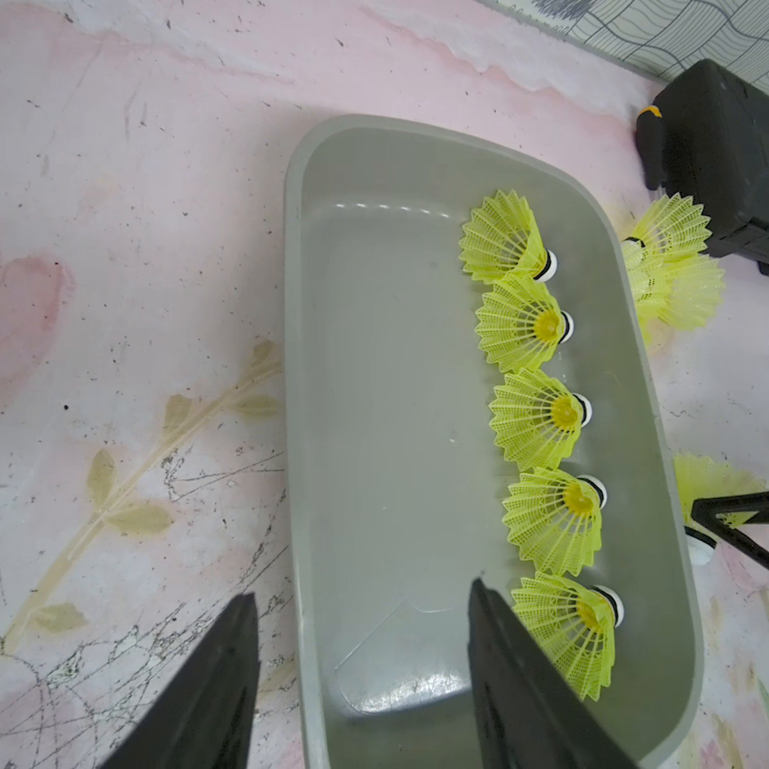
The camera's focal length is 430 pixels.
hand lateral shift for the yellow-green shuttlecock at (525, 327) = Right by 12cm
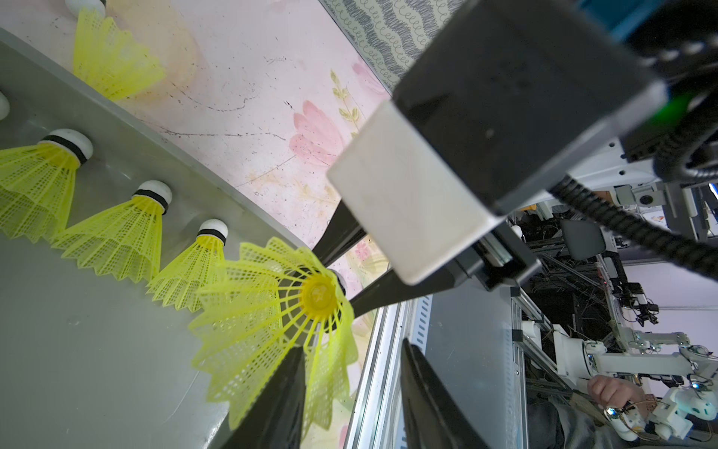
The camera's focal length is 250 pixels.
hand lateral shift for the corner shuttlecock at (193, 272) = Left by 13cm
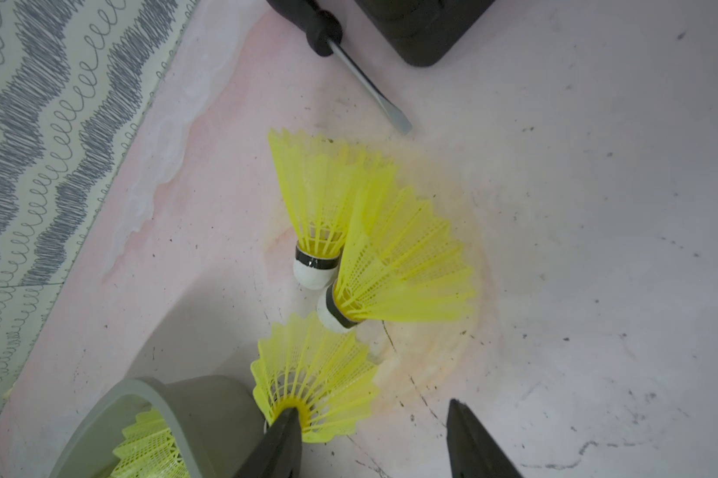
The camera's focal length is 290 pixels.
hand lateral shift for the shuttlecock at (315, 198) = Left by 3cm
